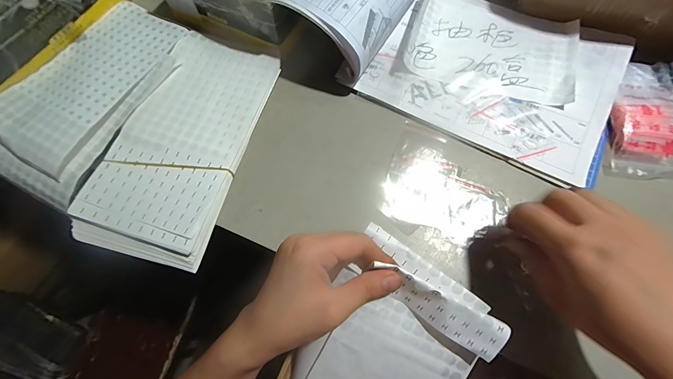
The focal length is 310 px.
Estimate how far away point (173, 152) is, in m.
0.327
